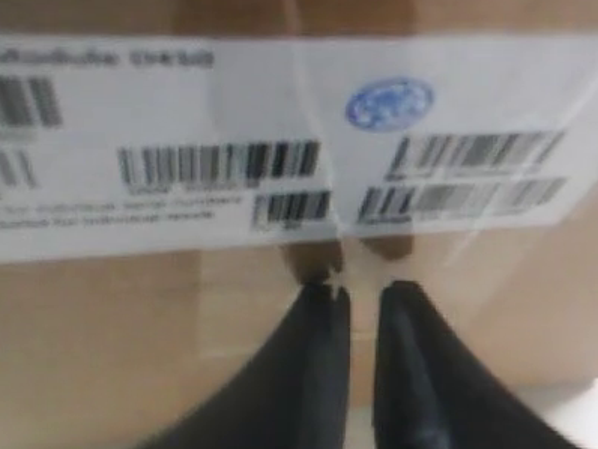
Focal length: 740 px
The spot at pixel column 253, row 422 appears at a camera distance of 8 centimeters.
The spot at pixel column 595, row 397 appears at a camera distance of 23 centimeters.
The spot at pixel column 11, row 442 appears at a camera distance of 19 centimeters.
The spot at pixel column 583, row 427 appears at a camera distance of 23 centimeters.
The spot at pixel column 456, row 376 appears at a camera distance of 9 centimeters.
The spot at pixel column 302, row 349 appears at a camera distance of 9 centimeters.
